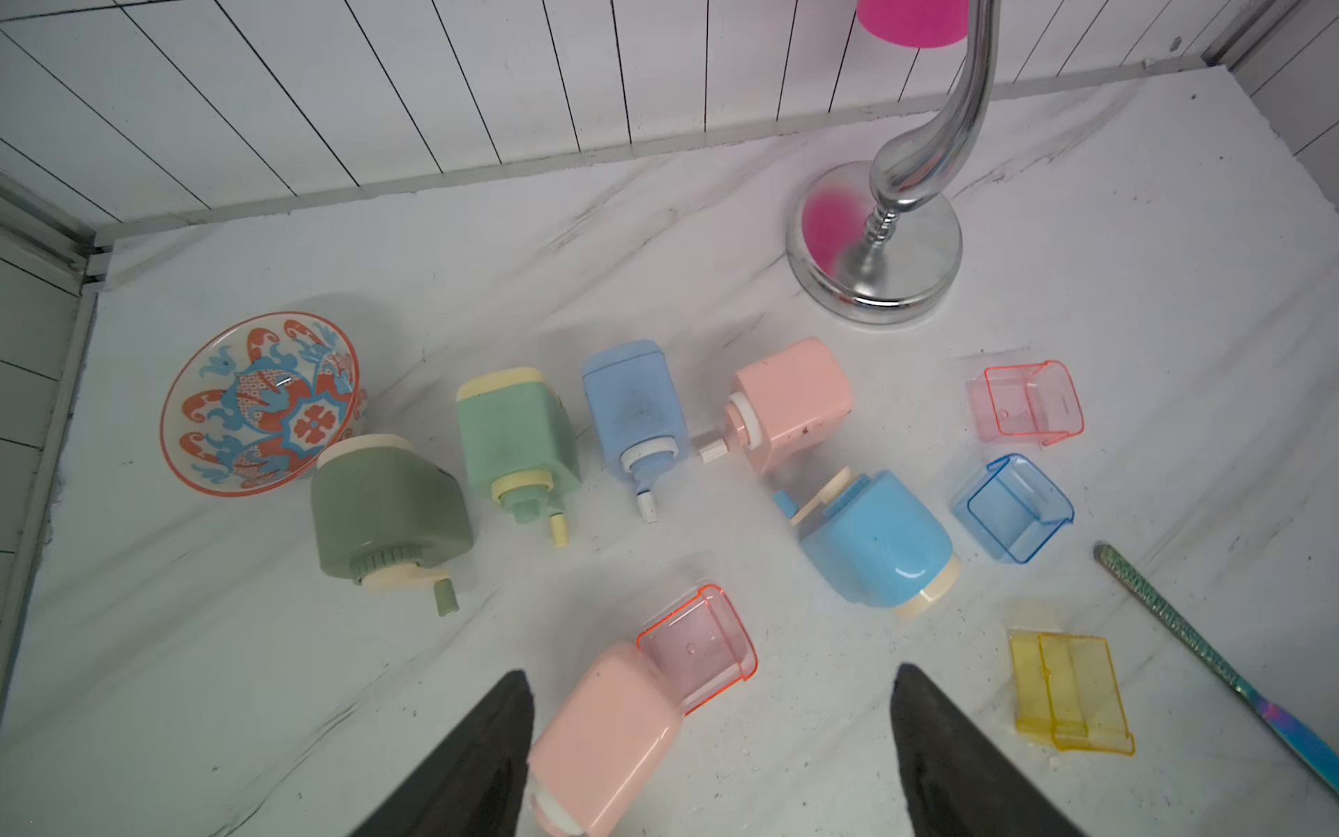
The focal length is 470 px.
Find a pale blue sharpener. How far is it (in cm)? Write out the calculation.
Position in the image: (625, 376)
Edges: (600, 444), (684, 419)
Size in the image = √((684 − 600)² + (444 − 419)²) = 88 px
True size ≈ 5.1 cm
Distance = focal length × true size / size in the image = 470 × 5.1 / 88 = 27.2 cm
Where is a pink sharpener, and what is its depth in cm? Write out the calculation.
Position in the image: (597, 754)
Edges: (589, 669), (671, 744)
Size in the image = √((671 − 589)² + (744 − 669)²) = 111 px
True size ≈ 5.1 cm
Distance = focal length × true size / size in the image = 470 × 5.1 / 111 = 21.6 cm
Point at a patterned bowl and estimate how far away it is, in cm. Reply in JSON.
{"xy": [267, 396], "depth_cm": 34.0}
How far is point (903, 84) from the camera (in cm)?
46.7
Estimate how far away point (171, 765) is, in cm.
28.1
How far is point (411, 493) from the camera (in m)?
0.271
